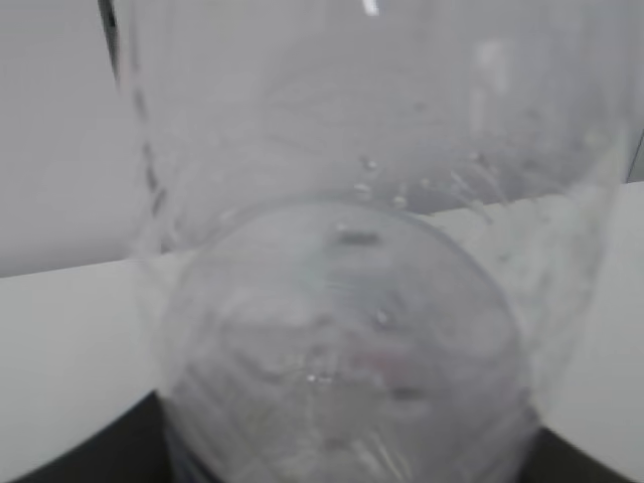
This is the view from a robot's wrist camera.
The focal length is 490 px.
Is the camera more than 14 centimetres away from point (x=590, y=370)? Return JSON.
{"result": true}
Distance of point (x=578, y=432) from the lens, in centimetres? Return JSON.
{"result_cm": 20.4}
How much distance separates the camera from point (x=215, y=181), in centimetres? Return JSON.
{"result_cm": 31.3}
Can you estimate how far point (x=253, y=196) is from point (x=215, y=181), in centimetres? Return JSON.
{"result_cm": 2.5}
